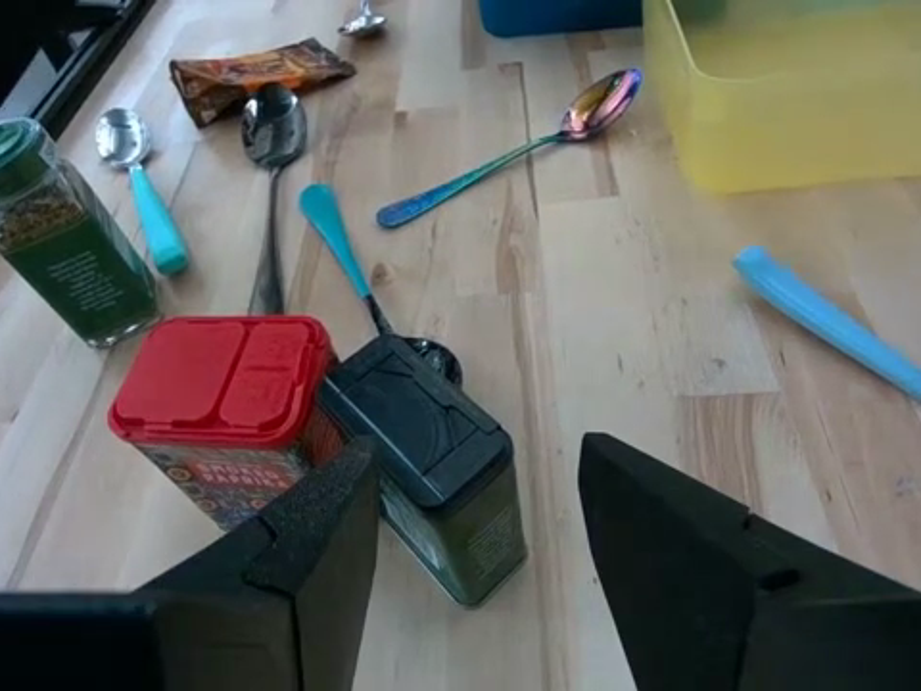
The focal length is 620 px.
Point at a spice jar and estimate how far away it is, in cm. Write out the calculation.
Position in the image: (50, 237)
Edges: (14, 266), (99, 199)
Apparent span = √((99 − 14)² + (266 − 199)²) = 108 px
Physical span ≈ 4.7 cm
Distance = focal length × physical span ÷ apparent span = 620 × 4.7 ÷ 108 = 27.0 cm
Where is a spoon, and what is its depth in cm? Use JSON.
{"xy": [595, 108], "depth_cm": 35.8}
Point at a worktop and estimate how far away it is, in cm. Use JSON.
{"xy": [611, 288], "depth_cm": 29.2}
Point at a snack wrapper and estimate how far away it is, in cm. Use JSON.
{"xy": [259, 79], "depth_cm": 44.1}
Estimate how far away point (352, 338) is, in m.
0.300
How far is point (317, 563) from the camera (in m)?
0.067
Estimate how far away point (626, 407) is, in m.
0.251
